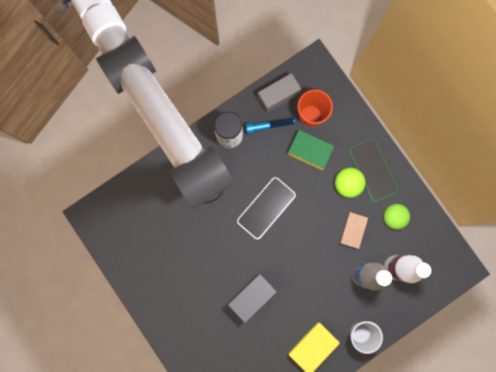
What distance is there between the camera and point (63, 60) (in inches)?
88.19

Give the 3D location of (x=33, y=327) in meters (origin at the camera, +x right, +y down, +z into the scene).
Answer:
(-0.828, 0.547, 2.378)

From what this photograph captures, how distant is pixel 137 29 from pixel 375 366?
5.365ft

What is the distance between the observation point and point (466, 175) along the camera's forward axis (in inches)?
80.78

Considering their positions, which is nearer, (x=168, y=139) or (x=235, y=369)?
(x=168, y=139)

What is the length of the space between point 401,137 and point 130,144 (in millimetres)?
1067

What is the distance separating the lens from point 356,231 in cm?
148.0

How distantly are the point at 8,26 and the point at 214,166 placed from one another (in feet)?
3.639

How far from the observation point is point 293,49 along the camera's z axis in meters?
2.502

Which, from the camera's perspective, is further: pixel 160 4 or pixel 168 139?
pixel 160 4

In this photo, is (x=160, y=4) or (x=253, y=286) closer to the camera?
(x=253, y=286)

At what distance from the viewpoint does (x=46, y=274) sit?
2.400m

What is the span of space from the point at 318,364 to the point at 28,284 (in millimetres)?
1398

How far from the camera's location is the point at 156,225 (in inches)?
59.34

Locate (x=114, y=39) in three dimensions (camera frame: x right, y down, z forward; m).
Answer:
(-0.244, -0.268, 1.122)

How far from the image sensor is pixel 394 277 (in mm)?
1437

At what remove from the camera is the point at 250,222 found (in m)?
1.501

